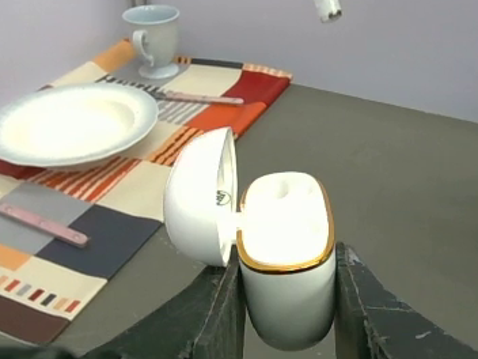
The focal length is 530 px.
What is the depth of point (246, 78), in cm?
83.2
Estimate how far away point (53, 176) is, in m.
0.620
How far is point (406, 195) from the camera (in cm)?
60.7
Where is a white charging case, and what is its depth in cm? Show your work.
Position in the image: (281, 230)
Opposite edges: (185, 149), (333, 306)
Span in pixels = sqrt((333 - 185)^2 + (306 - 149)^2) = 216 px
True span: about 5.2 cm
Depth = focal length * true span / span in pixels = 530 * 5.2 / 216 = 12.8 cm
